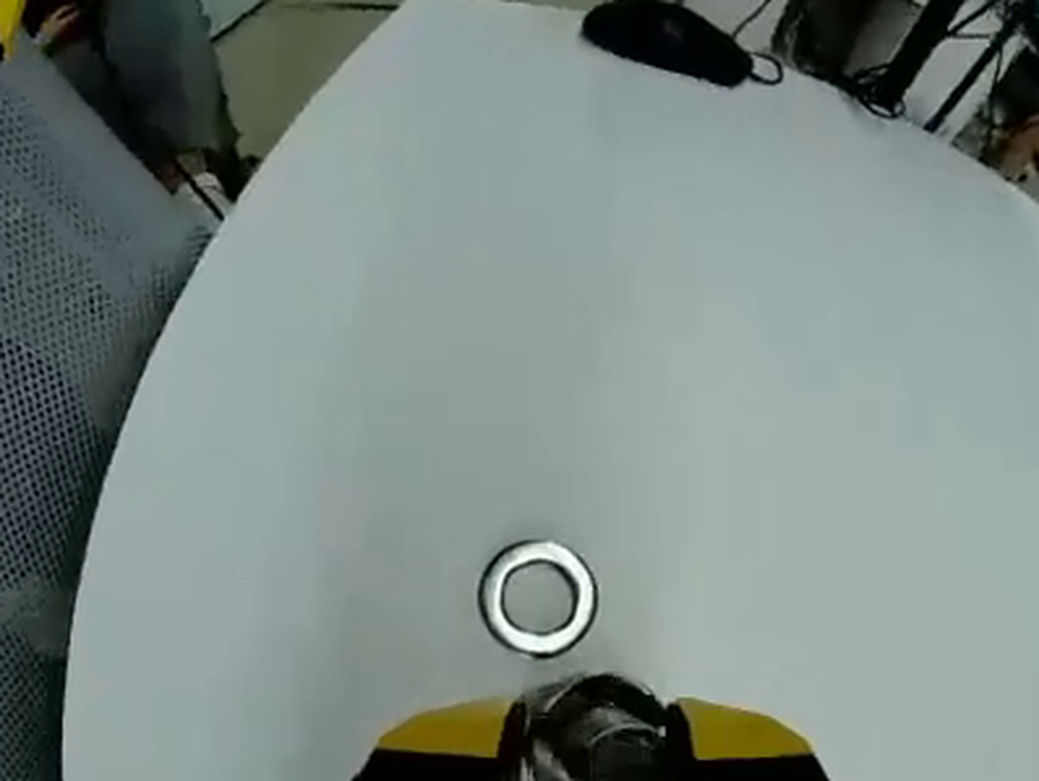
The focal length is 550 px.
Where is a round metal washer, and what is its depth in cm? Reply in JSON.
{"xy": [549, 555], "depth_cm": 17.1}
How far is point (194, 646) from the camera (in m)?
0.14
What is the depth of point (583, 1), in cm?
176.7
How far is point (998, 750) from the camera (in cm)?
16.8
